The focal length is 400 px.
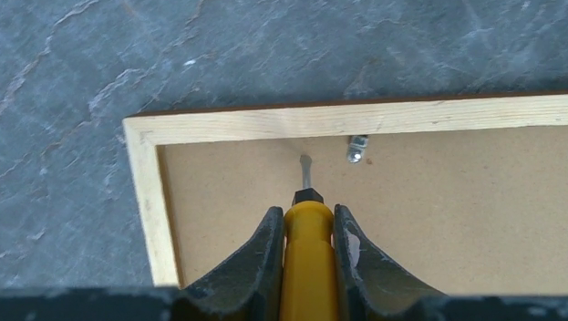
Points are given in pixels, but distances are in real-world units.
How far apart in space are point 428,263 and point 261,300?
17.0 centimetres

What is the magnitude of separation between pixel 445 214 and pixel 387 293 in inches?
5.94

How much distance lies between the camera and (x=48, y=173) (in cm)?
24.0

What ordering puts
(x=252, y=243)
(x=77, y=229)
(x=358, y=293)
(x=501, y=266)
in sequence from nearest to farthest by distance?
(x=358, y=293) → (x=252, y=243) → (x=501, y=266) → (x=77, y=229)

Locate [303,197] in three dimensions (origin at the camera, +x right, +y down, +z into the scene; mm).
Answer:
(7, 13, 140)

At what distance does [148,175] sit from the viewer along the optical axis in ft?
0.691

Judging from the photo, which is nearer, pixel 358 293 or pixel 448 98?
pixel 358 293

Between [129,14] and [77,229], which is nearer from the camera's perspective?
[129,14]

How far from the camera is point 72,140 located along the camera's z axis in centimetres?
23.2

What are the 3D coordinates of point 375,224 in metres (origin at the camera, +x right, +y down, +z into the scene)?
(0.050, 0.035, 0.213)

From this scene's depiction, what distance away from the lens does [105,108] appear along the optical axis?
8.85 inches

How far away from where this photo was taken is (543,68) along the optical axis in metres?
0.189

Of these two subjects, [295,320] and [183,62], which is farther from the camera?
[183,62]

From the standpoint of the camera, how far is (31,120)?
232mm

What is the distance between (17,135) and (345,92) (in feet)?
0.613

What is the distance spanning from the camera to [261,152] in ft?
0.691

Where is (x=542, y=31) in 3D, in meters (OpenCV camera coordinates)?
(0.128, -0.064, 0.185)

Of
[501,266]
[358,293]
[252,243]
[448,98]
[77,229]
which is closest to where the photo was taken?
[358,293]

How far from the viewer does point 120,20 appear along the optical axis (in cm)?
21.1

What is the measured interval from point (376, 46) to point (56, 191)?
0.201 metres

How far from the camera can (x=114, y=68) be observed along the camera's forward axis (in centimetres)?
21.8

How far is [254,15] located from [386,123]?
0.086 metres

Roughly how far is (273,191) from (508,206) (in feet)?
0.414
